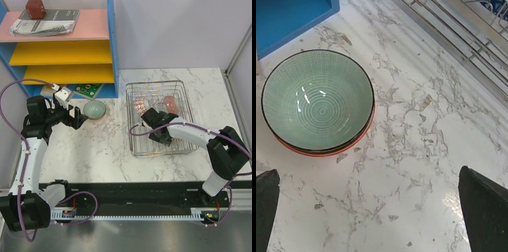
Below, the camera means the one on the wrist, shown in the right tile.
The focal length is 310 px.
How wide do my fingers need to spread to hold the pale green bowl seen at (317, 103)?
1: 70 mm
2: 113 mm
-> 2
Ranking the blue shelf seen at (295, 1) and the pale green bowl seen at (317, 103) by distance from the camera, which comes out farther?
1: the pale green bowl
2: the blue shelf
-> 2
